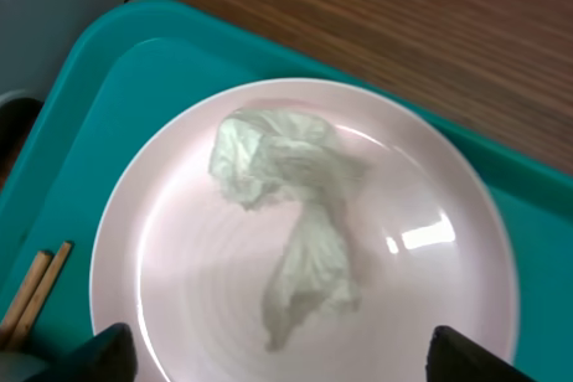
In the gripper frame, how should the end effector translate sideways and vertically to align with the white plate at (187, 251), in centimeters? 4.6 cm left, then 3.5 cm down
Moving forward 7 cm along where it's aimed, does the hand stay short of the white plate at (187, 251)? yes
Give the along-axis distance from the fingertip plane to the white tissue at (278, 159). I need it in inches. about 4.1 in
